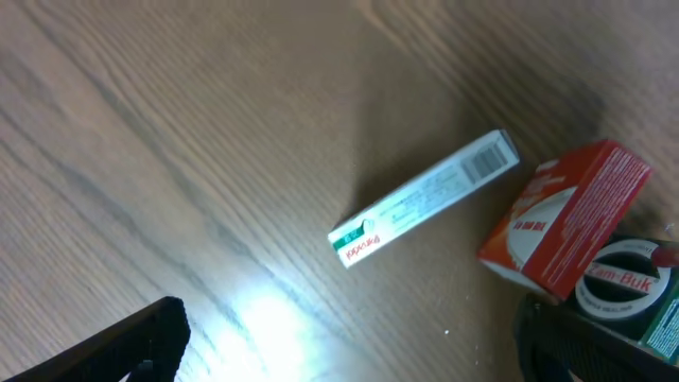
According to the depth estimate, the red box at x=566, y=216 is 0.178 meters from the camera.
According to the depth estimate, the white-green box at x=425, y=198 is 0.202 meters from the camera.
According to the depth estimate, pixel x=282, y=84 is 0.264 meters from the camera.
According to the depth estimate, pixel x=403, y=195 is 0.203 meters from the camera.
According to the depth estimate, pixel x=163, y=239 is 0.258 meters from the camera.
